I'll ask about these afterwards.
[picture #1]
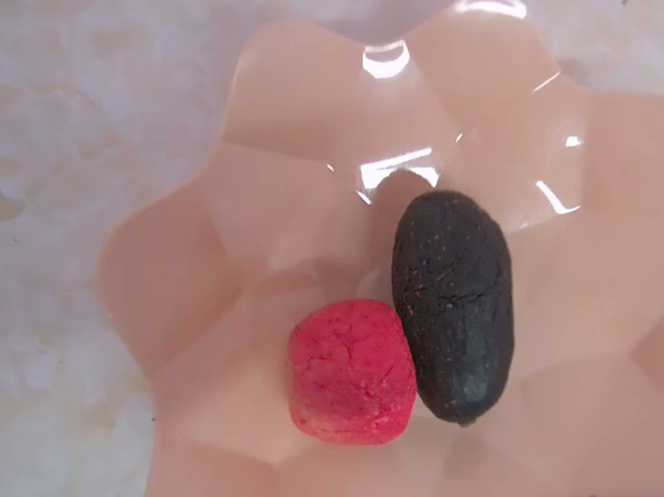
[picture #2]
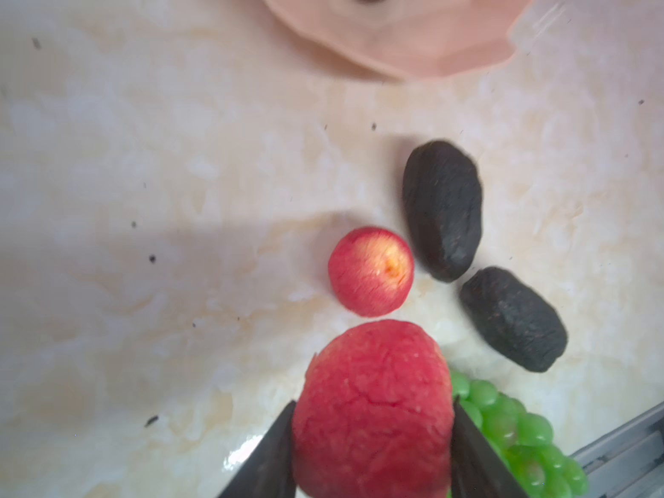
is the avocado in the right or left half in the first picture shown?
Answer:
right
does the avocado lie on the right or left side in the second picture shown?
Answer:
right
